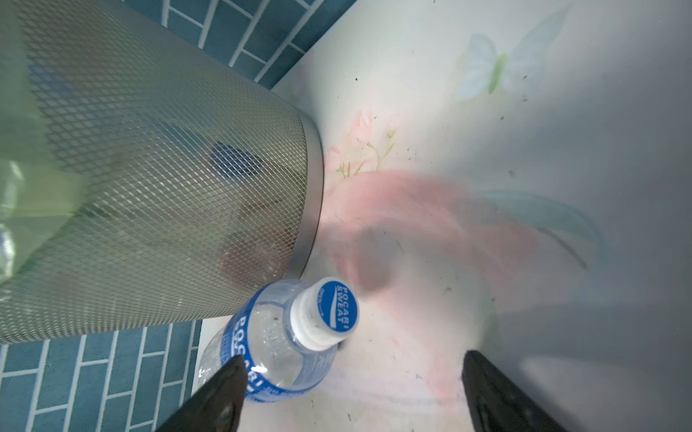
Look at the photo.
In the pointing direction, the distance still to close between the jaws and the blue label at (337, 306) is 0.030m.
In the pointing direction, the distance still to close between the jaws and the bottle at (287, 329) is 0.033m.
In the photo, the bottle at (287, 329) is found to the left of the gripper.
